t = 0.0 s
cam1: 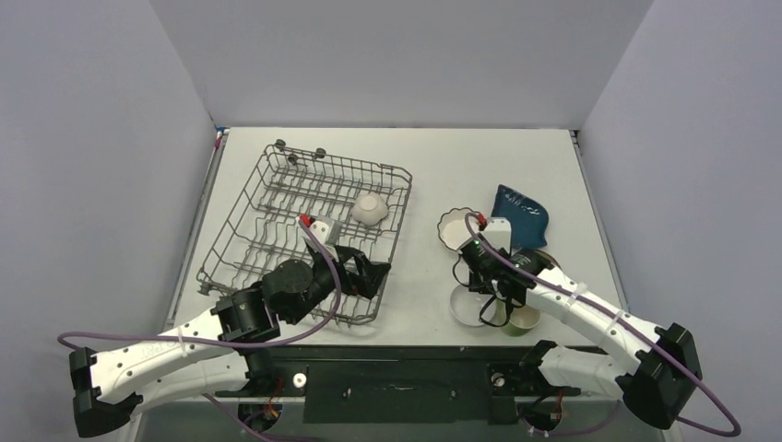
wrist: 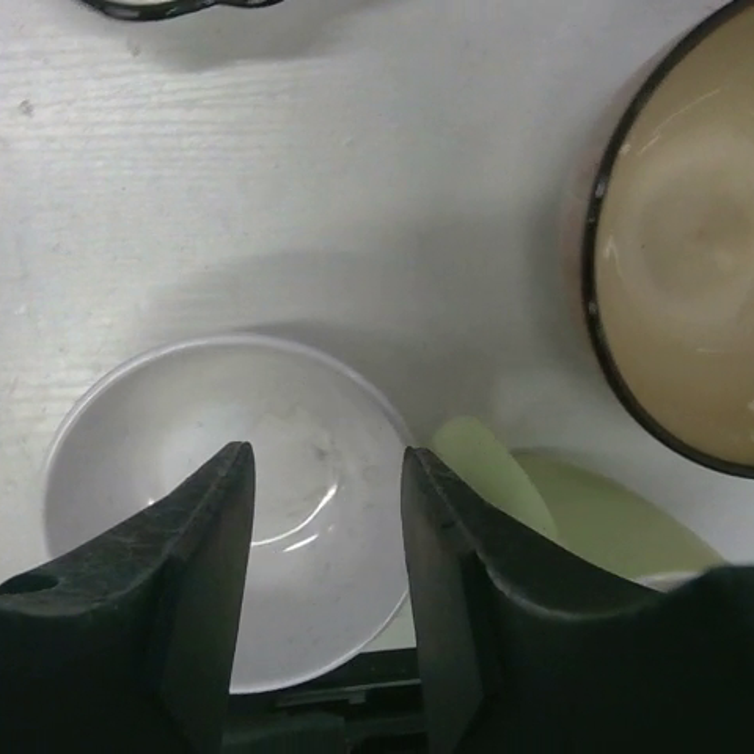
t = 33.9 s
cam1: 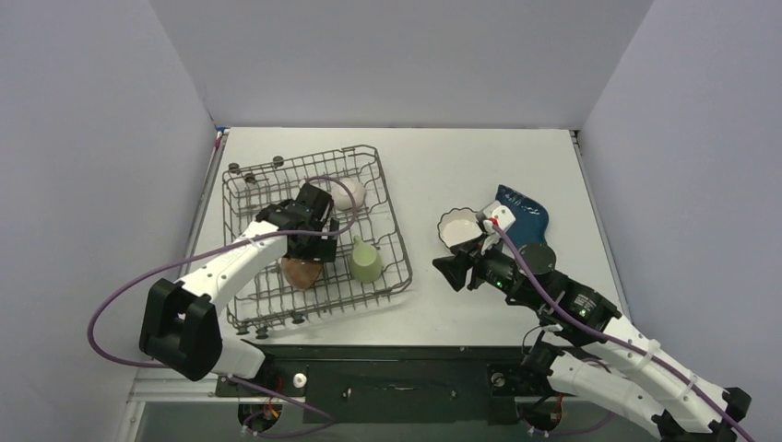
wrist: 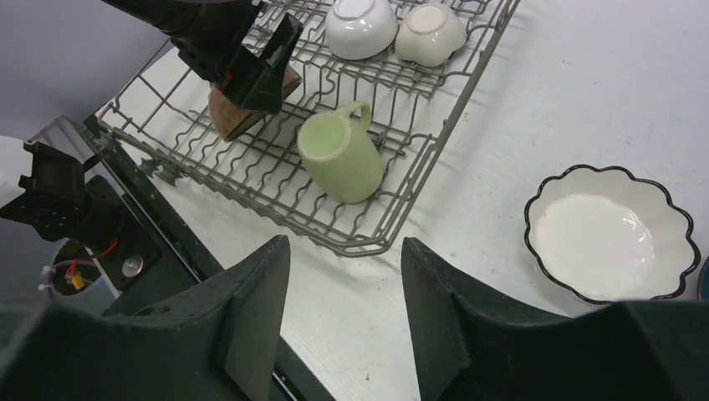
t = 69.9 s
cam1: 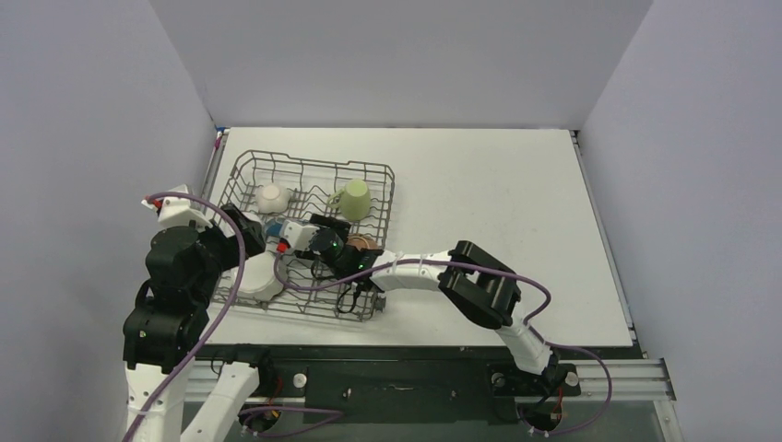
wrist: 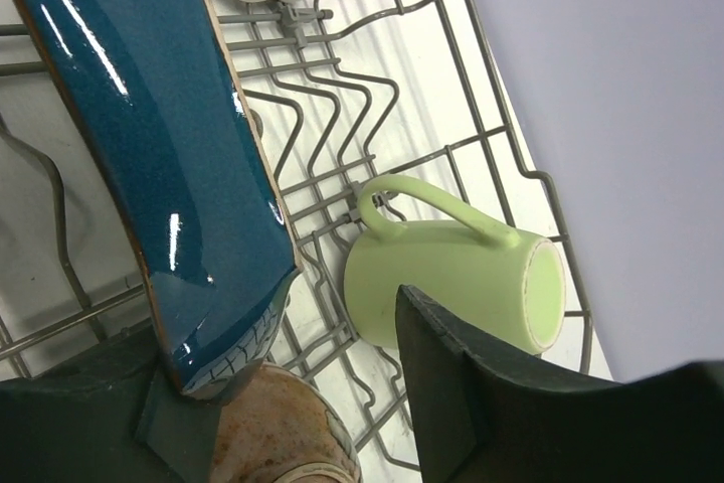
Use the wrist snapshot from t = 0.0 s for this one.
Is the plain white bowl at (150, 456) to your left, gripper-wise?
yep
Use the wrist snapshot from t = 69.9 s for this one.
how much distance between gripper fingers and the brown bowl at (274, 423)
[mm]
51 mm from the fingertips.
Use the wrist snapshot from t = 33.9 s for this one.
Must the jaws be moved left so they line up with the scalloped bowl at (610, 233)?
nope
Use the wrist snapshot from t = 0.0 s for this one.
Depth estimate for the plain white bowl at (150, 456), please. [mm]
Depth: 231 mm.
